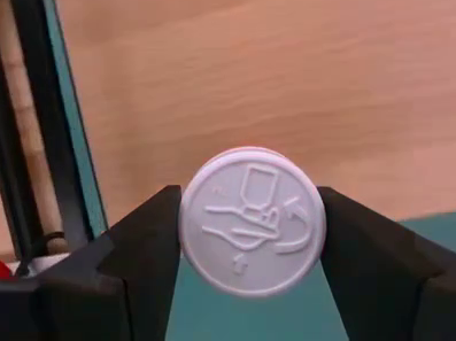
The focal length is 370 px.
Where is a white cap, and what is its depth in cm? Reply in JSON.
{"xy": [303, 229], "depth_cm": 9.1}
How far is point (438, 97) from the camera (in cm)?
19.1
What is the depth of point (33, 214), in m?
0.356
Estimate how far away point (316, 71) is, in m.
0.196
